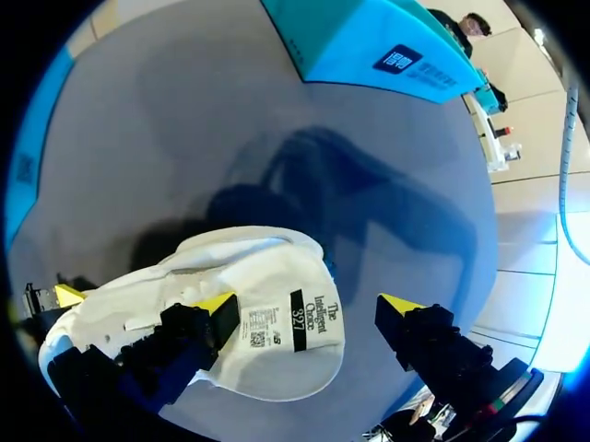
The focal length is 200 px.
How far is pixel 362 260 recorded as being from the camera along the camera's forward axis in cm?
20.7

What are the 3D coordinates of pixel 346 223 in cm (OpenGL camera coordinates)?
(4.0, 0.3, -19.9)

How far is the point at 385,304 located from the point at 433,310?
3.0cm

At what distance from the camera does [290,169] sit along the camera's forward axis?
177 mm

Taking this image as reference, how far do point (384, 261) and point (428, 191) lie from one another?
14.2 centimetres

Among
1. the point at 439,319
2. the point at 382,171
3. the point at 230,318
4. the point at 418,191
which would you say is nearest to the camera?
the point at 439,319

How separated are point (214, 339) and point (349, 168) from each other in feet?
0.646

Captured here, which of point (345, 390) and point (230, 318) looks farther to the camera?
point (345, 390)

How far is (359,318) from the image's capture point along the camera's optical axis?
20.6cm

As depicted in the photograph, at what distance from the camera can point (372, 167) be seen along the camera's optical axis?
215 mm

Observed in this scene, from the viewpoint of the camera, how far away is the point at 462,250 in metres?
0.313

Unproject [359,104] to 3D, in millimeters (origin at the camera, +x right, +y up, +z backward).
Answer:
(69, 161, -213)

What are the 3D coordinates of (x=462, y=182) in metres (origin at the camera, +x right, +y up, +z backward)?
(0.341, 0.096, -0.320)

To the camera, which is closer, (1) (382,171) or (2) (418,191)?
(1) (382,171)

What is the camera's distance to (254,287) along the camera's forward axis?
0.353 ft

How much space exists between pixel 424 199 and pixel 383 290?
0.494 ft

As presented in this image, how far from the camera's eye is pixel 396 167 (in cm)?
23.2

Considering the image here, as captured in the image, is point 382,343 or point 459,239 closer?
point 382,343

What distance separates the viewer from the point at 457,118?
353mm

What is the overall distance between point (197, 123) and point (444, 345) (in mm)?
231

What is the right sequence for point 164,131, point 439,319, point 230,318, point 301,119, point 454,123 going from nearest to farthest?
point 439,319, point 230,318, point 164,131, point 301,119, point 454,123

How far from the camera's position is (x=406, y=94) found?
256 mm

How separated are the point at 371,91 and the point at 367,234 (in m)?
0.208
